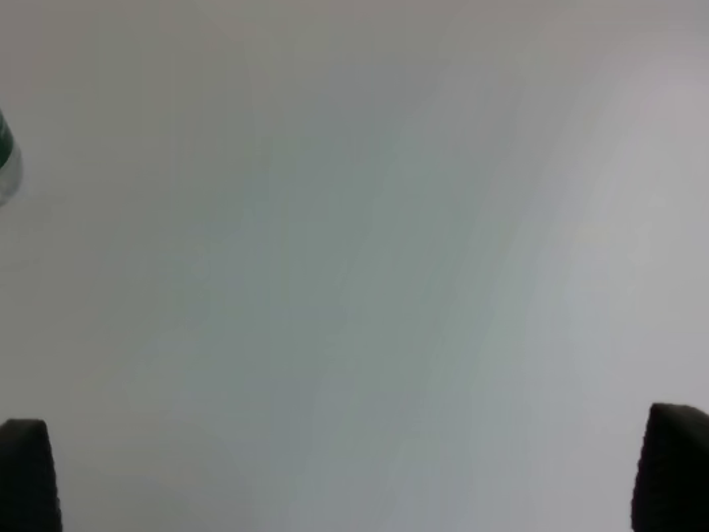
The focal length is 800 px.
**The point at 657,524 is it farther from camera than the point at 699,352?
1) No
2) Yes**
1)

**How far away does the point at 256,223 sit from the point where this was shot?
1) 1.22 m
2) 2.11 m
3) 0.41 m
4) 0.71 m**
3)

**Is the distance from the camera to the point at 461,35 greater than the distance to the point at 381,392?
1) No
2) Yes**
2)

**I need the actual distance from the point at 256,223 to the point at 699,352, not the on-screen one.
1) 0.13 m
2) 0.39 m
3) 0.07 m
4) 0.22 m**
4)

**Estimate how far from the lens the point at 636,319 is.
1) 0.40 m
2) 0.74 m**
1)

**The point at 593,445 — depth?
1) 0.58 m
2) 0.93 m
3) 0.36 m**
3)

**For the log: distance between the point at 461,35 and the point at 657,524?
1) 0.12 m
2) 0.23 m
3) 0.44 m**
3)

